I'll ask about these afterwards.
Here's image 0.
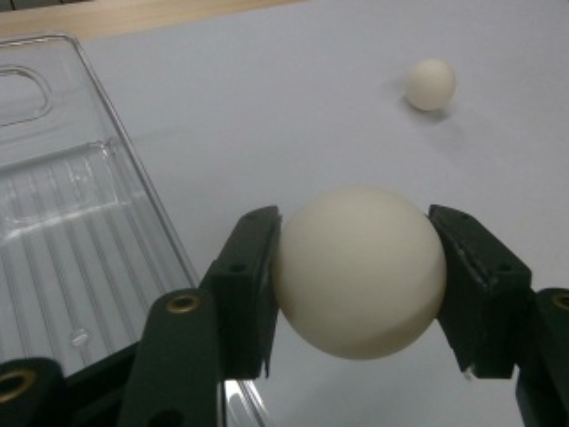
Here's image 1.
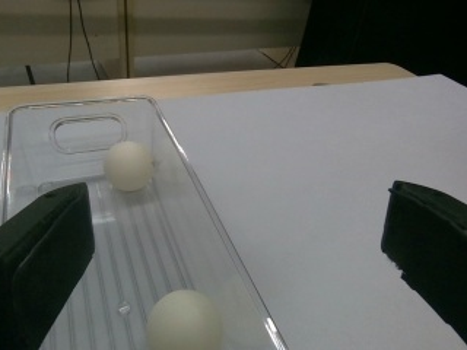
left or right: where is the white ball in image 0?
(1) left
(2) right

(2)

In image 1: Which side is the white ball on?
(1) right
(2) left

(2)

